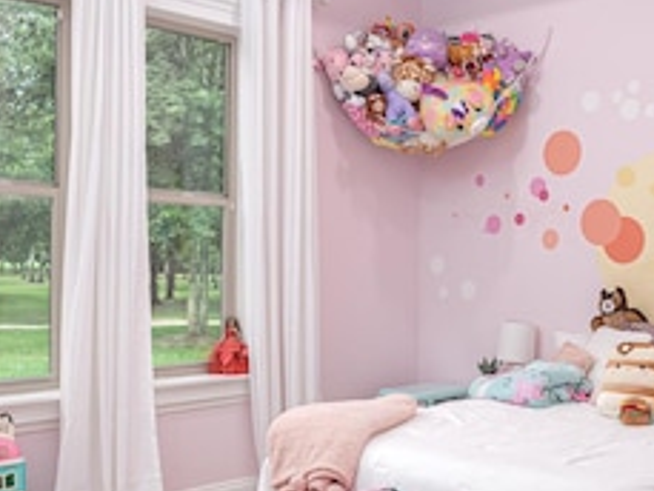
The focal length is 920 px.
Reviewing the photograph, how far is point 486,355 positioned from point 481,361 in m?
0.05

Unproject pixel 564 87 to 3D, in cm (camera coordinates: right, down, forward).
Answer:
(119, -79, 449)

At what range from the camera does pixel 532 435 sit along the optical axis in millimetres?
3008

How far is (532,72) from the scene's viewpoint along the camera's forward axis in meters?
4.62

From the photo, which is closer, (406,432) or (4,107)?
(406,432)

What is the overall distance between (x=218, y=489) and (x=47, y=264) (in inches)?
51.1

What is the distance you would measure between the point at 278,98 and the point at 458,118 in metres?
0.87

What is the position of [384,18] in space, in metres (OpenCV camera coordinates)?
(0.33, -1.24, 5.06)

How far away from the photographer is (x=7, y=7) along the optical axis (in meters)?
3.94

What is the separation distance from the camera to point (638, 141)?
4162 millimetres

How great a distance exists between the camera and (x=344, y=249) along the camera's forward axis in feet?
15.8

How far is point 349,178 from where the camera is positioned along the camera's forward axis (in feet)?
15.9

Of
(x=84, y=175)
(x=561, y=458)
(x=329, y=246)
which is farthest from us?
(x=329, y=246)

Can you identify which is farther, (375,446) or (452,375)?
(452,375)

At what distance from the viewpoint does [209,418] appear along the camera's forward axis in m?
4.32

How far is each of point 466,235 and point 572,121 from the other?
857 mm

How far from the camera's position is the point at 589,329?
428 centimetres

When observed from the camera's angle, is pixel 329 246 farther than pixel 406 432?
Yes

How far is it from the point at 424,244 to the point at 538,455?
2.51m

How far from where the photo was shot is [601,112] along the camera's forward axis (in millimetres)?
4316

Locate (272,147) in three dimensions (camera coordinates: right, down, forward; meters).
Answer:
(-0.24, -0.46, 4.41)

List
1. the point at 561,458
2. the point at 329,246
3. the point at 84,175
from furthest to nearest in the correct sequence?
1. the point at 329,246
2. the point at 84,175
3. the point at 561,458

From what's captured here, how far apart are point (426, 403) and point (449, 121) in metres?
1.37
